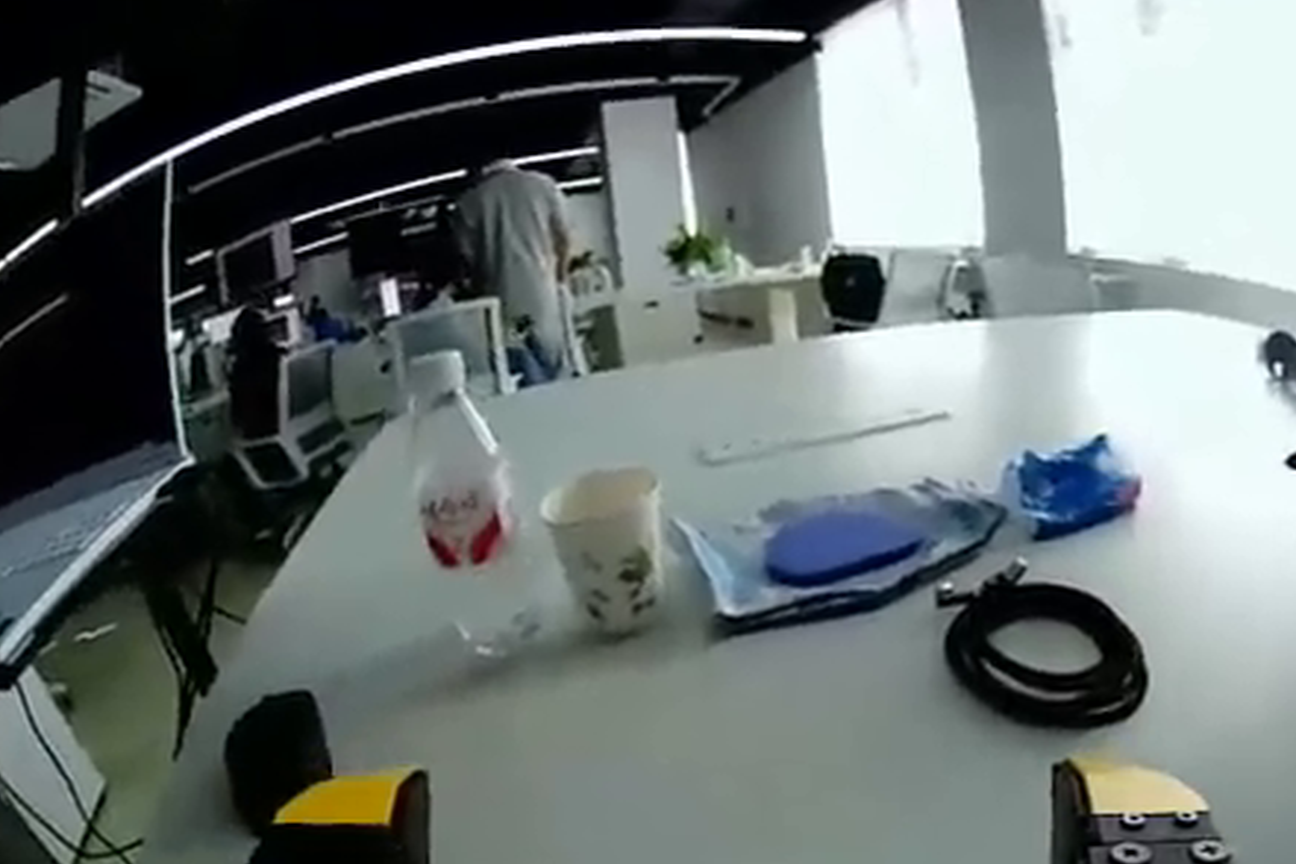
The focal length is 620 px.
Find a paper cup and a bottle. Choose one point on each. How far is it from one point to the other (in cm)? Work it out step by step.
Paper cup: pixel (598, 553), depth ≈ 32.9 cm
Bottle: pixel (462, 471), depth ≈ 30.9 cm
Gap in the image plane ≈ 8.3 cm
Depth gap = 32.9 - 30.9 = 2.0 cm
Straight-line distance = √(gap in the image plane² + depth gap²) = √(8.3² + 2.0²) = 8.5 cm
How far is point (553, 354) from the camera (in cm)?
270.6
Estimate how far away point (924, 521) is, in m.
0.43
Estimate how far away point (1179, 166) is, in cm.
170.9
